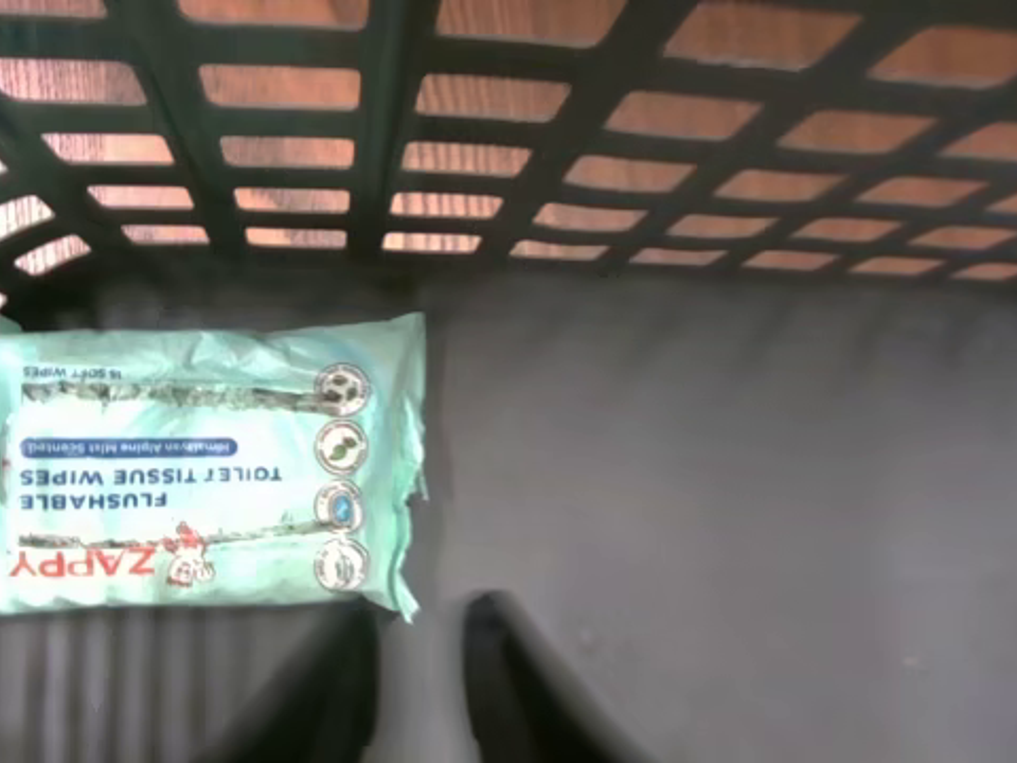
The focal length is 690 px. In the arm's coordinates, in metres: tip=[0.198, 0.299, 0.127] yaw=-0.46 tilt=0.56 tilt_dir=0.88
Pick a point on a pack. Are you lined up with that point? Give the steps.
Pack: at (187, 463)
Where the gripper would land: (380, 539)
Error right in the image ≈ -0.048 m
Error up in the image ≈ 0.020 m
Image right, in the arm's axes = (cos(yaw), sin(yaw)) = (cos(-0.46), sin(-0.46)) = (0.896, -0.444)
Image up, in the arm's axes = (-sin(yaw), cos(yaw)) = (0.444, 0.896)
Move = error right × image right + error up × image up = -0.048 × (0.896, -0.444) + 0.020 × (0.444, 0.896) = (-0.034, 0.039) m
Goal = tip + move = (0.198, 0.299) + (-0.034, 0.039) = (0.164, 0.338) m
Distance to move = √((-0.034)² + 0.039²) = 0.052 m
Lined up (within 0.02 m)? 0.052 ≥ 0.02, so no
